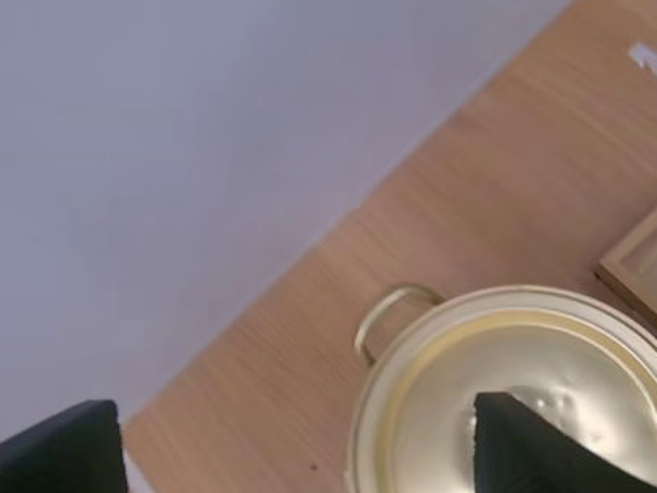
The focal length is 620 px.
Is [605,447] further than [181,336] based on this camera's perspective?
No

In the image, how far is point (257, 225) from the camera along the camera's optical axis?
1.248 ft

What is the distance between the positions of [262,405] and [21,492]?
33.6 cm

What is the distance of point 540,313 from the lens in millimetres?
301

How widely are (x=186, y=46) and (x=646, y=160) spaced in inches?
11.28

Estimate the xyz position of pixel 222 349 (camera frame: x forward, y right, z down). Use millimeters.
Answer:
(437, -74, 73)

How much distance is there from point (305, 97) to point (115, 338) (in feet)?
0.581

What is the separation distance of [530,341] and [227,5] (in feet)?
0.681

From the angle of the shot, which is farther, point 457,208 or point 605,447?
point 457,208

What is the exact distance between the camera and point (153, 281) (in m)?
0.351

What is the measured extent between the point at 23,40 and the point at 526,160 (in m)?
0.302

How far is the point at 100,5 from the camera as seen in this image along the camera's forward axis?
218 mm

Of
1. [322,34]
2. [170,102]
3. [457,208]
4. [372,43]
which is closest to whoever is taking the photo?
[170,102]

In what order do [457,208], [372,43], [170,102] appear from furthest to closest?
1. [457,208]
2. [372,43]
3. [170,102]

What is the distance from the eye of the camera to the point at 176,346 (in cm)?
41.8

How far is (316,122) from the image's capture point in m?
0.346

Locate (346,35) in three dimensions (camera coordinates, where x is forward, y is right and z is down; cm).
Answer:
(31.1, 0.9, -10.4)

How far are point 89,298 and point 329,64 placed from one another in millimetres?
171

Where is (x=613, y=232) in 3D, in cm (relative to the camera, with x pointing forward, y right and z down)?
(37.2, 17.7, -0.9)

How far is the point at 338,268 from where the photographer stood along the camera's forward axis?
428mm

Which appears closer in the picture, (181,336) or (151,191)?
(151,191)

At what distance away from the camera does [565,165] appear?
396mm

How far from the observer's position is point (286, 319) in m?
0.429
